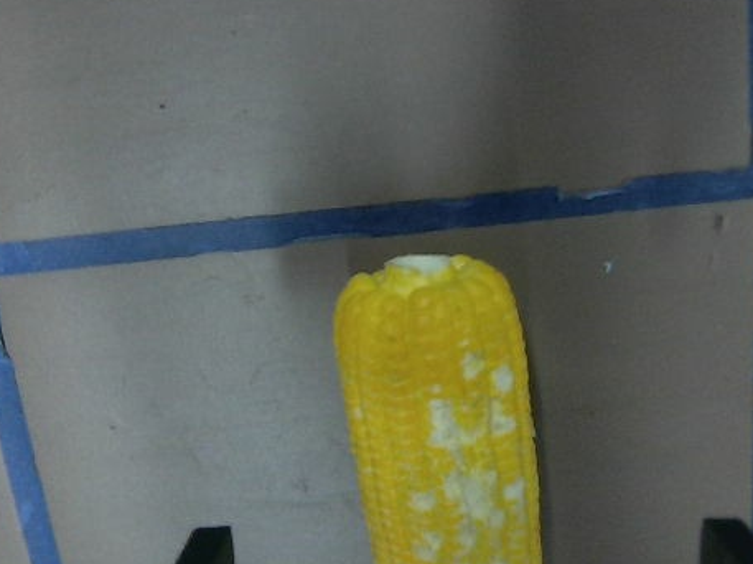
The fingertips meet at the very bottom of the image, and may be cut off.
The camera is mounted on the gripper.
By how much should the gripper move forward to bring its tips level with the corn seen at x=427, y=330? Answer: 3.3 centimeters
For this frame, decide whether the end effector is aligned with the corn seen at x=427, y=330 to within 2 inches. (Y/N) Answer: Y
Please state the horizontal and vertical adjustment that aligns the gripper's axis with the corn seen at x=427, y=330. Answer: left 0.6 centimeters and up 3.9 centimeters
